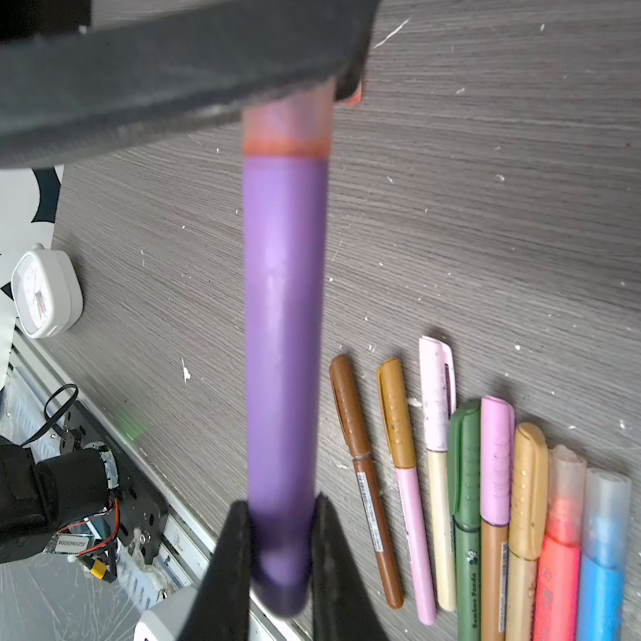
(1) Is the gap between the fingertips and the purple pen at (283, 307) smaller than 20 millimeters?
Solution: no
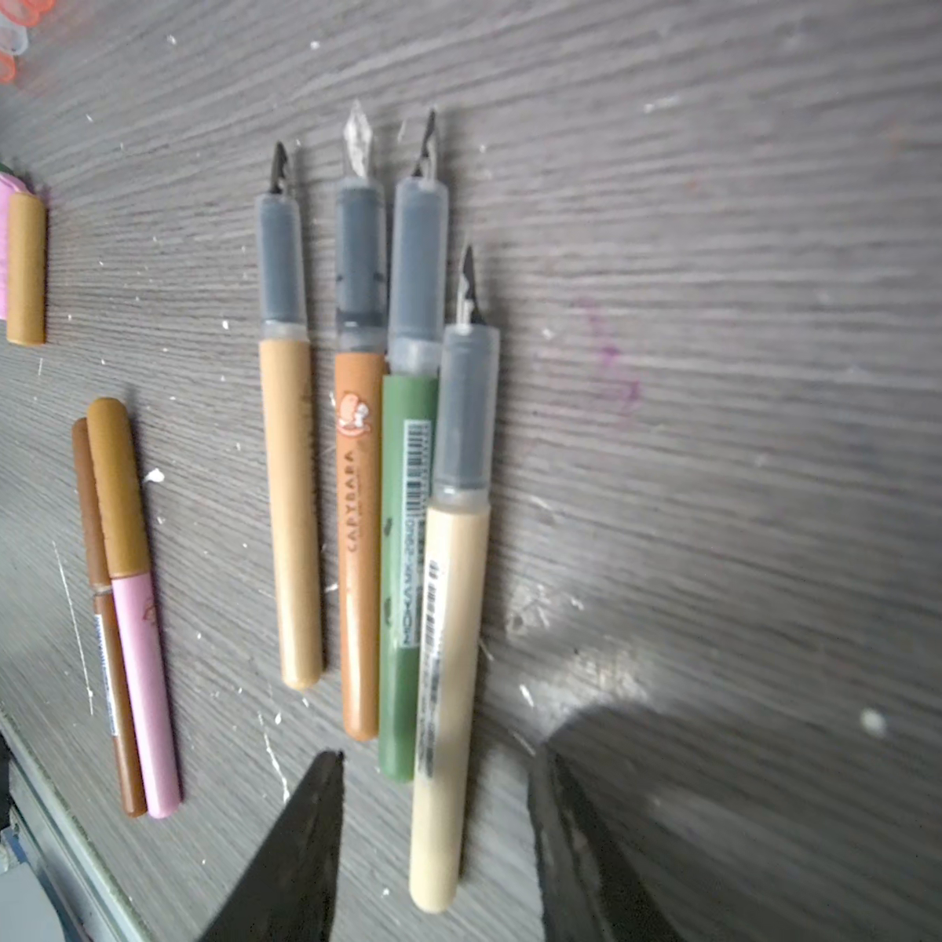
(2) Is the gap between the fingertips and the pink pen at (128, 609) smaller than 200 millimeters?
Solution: yes
